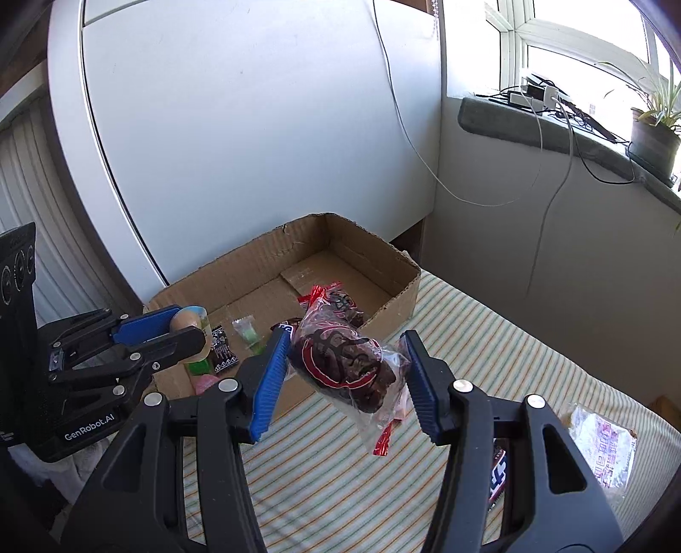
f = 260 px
Between the surface at column 508, row 414 and the surface at column 438, row 192, the lens is nearest to the surface at column 508, row 414.
From where the picture was taken, the surface at column 279, row 84 is about 25.4 cm away.
The distance of the surface at column 236, row 304 from the surface at column 406, row 119 is about 43.6 cm.
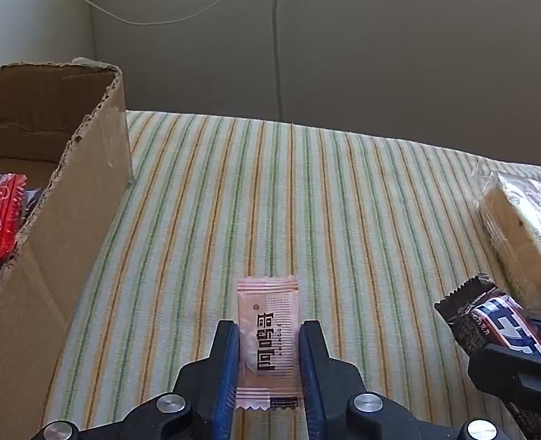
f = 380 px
Between the surface at column 179, row 31 and the surface at column 61, row 435, the lens is nearest to the surface at column 61, row 435.
From where the picture was taken, the surface at column 52, row 396 is about 11.1 cm away.
The distance of the surface at column 270, row 198 from the surface at column 407, row 312 is about 8.9 cm.
